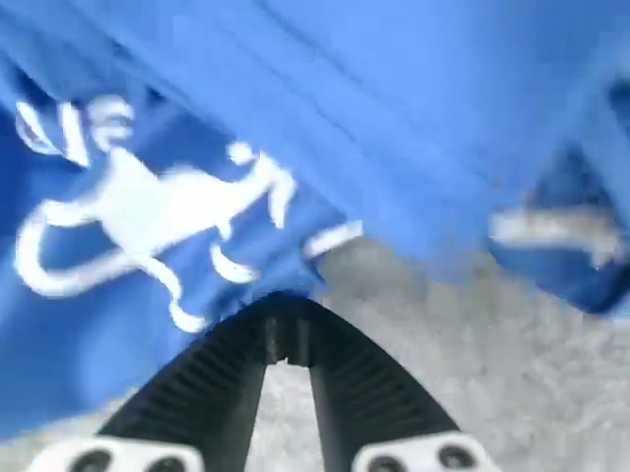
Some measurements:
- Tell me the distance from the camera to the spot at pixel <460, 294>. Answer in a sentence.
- That's 14.8cm.
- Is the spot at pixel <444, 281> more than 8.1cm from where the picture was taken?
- Yes
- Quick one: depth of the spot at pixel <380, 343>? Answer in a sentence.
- It's about 15.4cm away.
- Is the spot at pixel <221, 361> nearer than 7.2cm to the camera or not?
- No
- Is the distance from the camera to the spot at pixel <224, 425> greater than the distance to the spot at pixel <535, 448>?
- No
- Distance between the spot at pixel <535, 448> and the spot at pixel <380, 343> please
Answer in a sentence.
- They're about 7.9cm apart.
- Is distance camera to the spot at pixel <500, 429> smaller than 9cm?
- No
